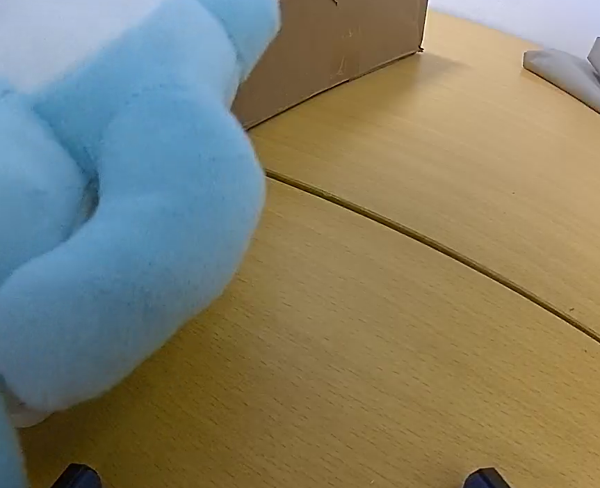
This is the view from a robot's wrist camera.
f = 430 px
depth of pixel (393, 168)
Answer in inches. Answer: 8.4 inches.
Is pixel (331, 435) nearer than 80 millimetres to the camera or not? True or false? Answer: False.
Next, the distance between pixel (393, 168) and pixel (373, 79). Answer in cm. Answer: 14.6 centimetres.
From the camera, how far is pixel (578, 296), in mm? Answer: 151 millimetres.
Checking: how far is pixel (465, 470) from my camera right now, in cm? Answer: 10.1 centimetres.
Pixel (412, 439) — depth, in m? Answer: 0.108 metres.
